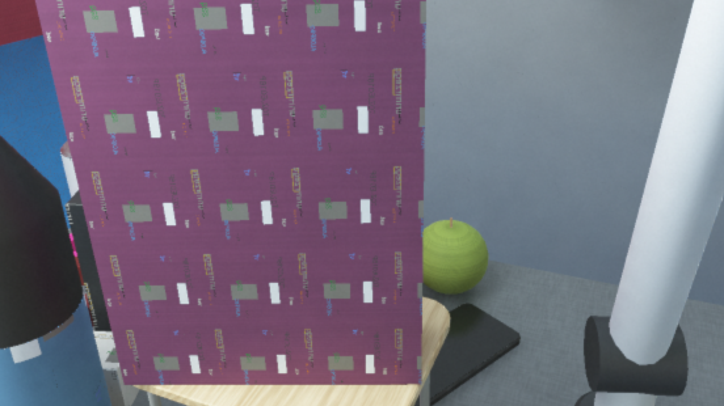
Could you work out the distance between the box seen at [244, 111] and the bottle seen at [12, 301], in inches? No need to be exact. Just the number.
8
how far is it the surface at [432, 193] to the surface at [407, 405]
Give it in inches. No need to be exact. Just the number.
30
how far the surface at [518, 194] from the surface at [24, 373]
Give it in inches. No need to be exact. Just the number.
32
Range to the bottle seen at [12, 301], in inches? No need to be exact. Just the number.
17
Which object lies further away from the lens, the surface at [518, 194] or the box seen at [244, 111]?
surface at [518, 194]
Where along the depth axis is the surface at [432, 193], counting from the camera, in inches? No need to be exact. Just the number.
46
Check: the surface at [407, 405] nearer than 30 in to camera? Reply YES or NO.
YES
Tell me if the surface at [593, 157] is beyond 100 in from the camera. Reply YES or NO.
NO
